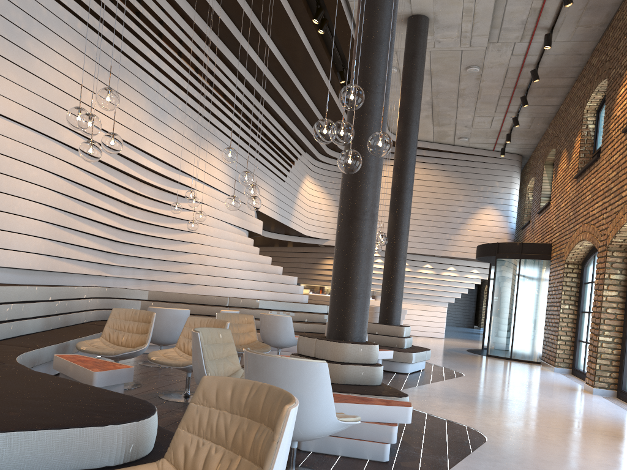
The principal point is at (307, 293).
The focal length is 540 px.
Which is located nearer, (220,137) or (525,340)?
(220,137)

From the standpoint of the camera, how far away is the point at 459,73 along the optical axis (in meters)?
11.6

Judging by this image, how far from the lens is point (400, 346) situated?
887 centimetres

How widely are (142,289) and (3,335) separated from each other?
3.92 metres

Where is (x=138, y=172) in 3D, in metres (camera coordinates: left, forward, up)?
(2.41, 7.68, 1.71)

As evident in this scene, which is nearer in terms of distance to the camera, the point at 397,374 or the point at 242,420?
the point at 242,420

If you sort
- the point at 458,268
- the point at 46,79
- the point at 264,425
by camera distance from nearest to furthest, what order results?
1. the point at 264,425
2. the point at 46,79
3. the point at 458,268

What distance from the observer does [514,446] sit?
14.7 ft

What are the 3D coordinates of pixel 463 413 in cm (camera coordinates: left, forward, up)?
(-165, 570, -127)

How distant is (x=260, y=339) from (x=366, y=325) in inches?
167

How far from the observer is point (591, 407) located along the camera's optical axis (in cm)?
690

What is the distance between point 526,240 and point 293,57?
31.1 ft

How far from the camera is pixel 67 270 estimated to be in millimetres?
6761

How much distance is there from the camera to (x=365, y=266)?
4903 millimetres

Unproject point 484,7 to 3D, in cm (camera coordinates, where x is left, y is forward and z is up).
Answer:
(-287, 875, 464)

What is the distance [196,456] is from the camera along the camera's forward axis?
1970mm

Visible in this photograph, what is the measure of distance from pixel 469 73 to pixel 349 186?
27.0 feet

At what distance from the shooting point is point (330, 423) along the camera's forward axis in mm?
2946

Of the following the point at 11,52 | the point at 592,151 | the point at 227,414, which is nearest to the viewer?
the point at 227,414

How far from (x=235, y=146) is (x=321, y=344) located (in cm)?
693

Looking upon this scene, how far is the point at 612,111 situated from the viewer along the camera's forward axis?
27.9 feet

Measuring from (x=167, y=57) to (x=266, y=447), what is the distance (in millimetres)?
7559
